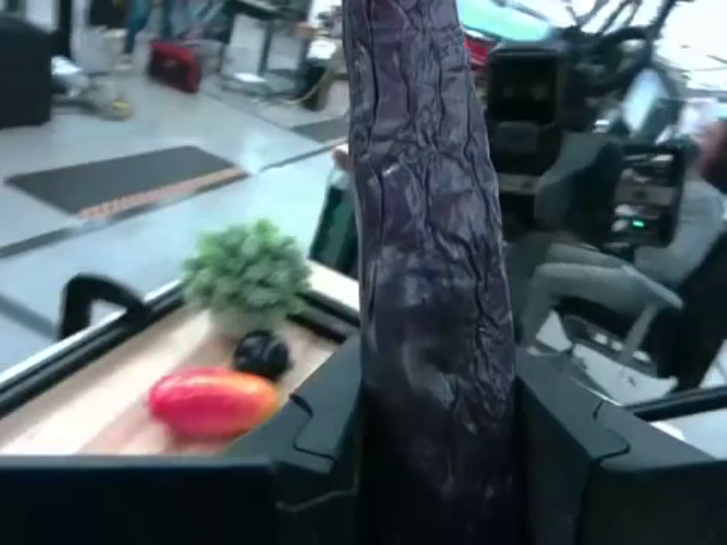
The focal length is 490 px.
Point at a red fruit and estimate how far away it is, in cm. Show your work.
Location: (211, 401)
Opposite edges: (213, 368), (213, 438)
Size in pixels = 438 − 368 = 70 px
True size ≈ 6.3 cm
Depth = focal length × true size ÷ size in pixels = 490 × 6.3 ÷ 70 = 44.1 cm
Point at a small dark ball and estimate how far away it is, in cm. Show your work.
Location: (261, 356)
Opposite edges: (236, 345), (289, 362)
Size in pixels = √((289 − 236)² + (362 − 345)²) = 56 px
True size ≈ 6.0 cm
Depth = focal length × true size ÷ size in pixels = 490 × 6.0 ÷ 56 = 52.5 cm
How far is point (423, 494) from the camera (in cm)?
8.0
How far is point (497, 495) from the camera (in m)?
0.080
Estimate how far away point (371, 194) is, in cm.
9.0
